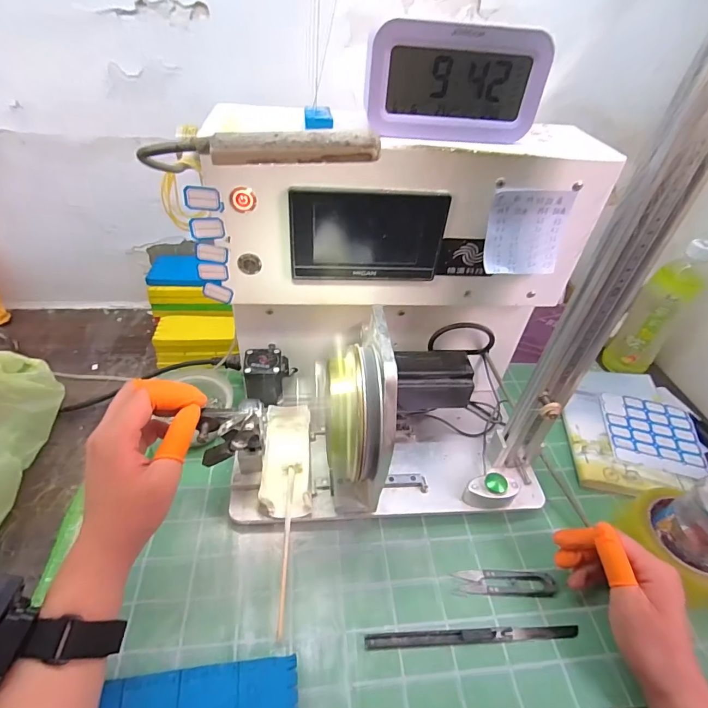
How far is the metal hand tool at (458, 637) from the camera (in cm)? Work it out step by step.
Edges: (363, 642), (578, 631)
Actual size parallel to the image plane ~ 19.6 cm
Apparent size = sqrt((578 - 363)**2 + (642 - 631)**2) = 215 px
Focal length ~ 410 px
Depth = focal length * actual size / apparent size = 410 * 19.6 / 215 = 37.4 cm
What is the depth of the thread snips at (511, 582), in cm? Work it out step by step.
Edges: (457, 583), (557, 585)
Actual size parallel to the image plane ~ 9.9 cm
Apparent size = sqrt((557 - 457)**2 + (585 - 583)**2) = 100 px
Depth = focal length * actual size / apparent size = 410 * 9.9 / 100 = 40.6 cm
